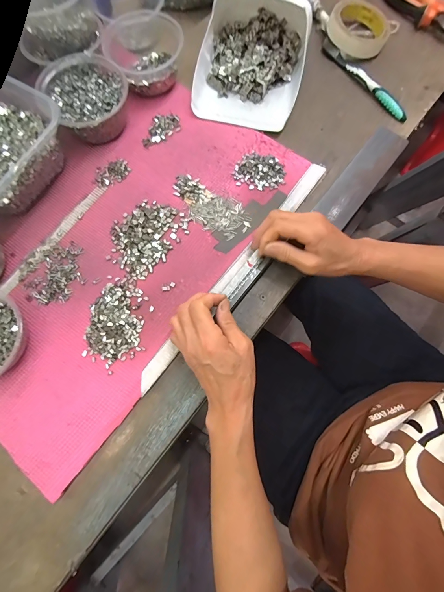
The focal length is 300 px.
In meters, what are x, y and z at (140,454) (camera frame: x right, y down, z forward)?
(-0.093, 0.181, 0.340)

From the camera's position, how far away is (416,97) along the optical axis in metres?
0.46

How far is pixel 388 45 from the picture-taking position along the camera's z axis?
1.606 feet

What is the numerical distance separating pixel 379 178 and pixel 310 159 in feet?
0.33

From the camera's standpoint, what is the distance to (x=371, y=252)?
35.1 centimetres

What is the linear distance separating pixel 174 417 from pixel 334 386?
0.32 meters

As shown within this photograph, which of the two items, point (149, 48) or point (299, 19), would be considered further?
point (149, 48)

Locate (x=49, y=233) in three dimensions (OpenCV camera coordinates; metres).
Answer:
(-0.236, -0.085, 0.407)

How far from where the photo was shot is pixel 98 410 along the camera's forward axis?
0.34m

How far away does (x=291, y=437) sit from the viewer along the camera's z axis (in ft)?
1.60

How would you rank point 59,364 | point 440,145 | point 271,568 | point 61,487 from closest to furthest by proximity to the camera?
point 271,568
point 61,487
point 59,364
point 440,145

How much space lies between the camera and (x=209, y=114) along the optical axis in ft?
1.47

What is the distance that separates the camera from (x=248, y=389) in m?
0.30

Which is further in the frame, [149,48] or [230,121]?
[149,48]

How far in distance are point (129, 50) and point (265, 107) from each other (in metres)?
0.26

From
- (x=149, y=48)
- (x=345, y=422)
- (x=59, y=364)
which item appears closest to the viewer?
(x=59, y=364)

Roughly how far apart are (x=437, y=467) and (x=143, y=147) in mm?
502

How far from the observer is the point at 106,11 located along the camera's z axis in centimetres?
52.9

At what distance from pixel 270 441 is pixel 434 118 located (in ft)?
4.99

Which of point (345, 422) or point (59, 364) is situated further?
point (345, 422)

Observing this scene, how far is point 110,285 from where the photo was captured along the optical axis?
381 millimetres

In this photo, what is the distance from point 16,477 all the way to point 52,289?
218mm

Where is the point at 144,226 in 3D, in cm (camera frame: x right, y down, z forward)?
(-10.3, -9.2, 39.2)
